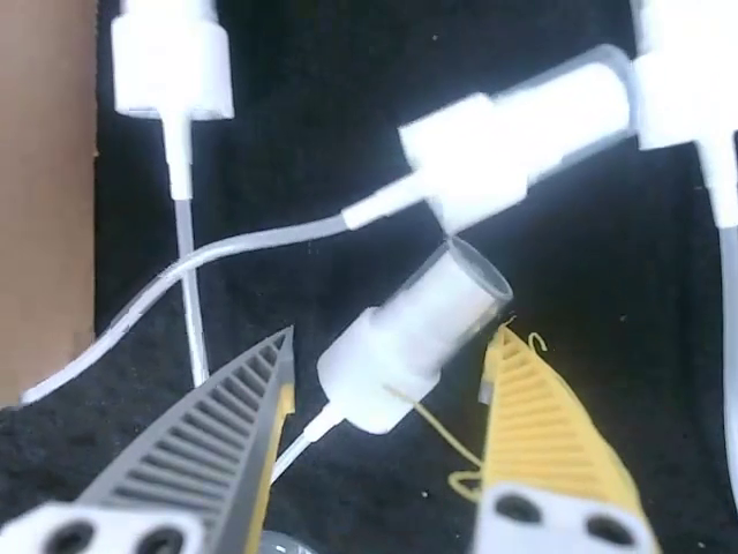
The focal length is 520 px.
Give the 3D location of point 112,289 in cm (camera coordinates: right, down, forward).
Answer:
(-7.1, 0.6, 15.5)

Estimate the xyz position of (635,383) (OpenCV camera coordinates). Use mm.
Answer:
(68, 27, 127)

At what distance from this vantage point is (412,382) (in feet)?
0.383

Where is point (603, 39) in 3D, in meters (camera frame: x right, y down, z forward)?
(0.056, -0.051, 0.118)

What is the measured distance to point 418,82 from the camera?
128 mm

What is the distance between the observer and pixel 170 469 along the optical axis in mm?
87

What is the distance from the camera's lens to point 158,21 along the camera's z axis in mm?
113

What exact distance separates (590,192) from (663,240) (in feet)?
0.065

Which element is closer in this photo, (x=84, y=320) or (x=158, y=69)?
(x=158, y=69)

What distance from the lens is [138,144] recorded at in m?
0.148

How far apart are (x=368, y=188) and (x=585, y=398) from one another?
0.076 meters

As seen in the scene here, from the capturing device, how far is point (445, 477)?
14.4 cm

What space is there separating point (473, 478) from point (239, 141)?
110 millimetres

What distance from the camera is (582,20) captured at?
0.117m

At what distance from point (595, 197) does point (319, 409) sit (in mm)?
90

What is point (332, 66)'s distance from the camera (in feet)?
0.429

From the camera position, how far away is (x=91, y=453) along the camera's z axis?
167 millimetres

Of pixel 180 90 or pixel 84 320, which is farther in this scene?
pixel 84 320

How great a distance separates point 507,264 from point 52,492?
0.534ft

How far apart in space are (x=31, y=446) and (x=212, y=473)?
11.9 centimetres

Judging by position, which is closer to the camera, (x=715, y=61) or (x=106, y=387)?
(x=715, y=61)
